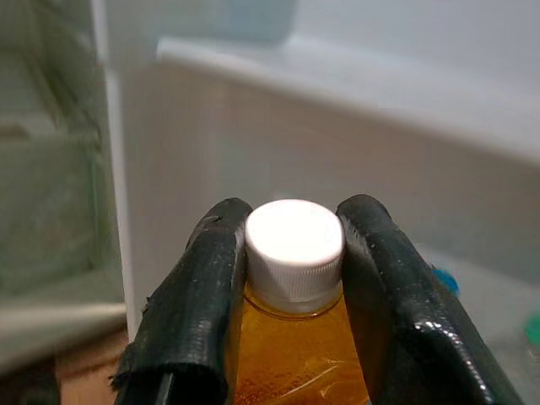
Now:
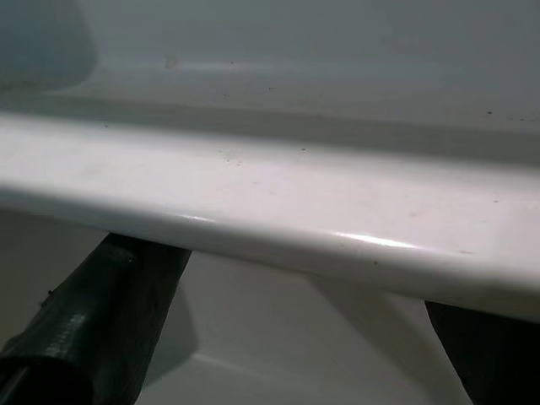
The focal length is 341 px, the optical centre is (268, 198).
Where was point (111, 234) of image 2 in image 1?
on the gripper
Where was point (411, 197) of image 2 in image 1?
out of view
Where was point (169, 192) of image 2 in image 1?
out of view
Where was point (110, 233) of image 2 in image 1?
on the gripper
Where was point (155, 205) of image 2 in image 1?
out of view
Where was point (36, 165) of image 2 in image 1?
out of view
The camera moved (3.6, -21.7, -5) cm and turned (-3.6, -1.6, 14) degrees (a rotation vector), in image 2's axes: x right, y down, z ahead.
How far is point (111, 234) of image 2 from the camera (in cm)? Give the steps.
Same point in image 1: it moves with the camera, so can't triangulate
Depth ≈ 7.5 cm
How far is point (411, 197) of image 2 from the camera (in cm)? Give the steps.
Same point in image 1: out of view, so can't triangulate
Depth ≈ 6.7 cm
